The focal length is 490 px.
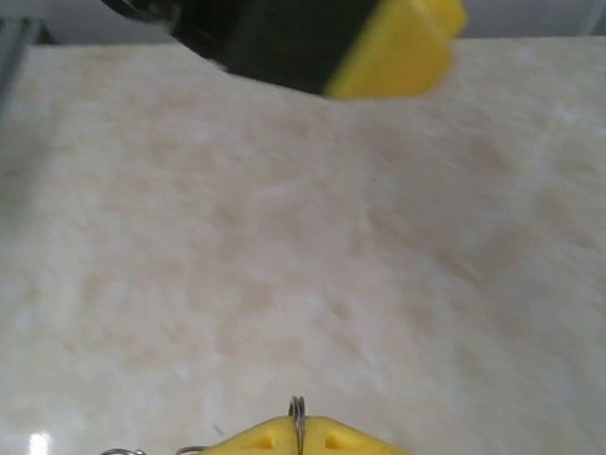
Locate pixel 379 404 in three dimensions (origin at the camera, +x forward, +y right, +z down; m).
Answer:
(0.285, 0.045, 0.105)

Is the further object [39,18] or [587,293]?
[39,18]

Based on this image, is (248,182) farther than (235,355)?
Yes

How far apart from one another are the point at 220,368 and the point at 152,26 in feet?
1.501

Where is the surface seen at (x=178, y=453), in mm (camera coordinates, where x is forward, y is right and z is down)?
(257, -67, 122)

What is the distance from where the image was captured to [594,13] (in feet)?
2.226

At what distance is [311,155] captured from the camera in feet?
1.437

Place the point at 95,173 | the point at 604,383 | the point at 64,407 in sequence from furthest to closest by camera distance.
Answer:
the point at 95,173, the point at 604,383, the point at 64,407

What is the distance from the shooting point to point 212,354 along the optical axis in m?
0.300

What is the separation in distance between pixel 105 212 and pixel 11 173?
0.307ft

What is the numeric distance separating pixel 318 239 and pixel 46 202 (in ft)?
0.693

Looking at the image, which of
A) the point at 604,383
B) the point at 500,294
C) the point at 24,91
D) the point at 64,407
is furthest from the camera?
the point at 24,91

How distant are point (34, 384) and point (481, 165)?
0.387 metres

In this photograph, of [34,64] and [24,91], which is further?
[34,64]

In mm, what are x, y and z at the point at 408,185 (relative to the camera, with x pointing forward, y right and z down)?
(419, 89, -35)

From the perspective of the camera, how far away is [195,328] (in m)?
0.311

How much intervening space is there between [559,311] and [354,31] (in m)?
0.284

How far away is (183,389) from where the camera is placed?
0.282 m

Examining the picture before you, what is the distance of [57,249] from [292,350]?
0.602 ft

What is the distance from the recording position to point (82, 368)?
0.942 ft

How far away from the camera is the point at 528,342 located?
321 millimetres

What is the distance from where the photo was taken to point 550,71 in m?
0.568

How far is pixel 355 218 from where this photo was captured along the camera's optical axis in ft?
1.274
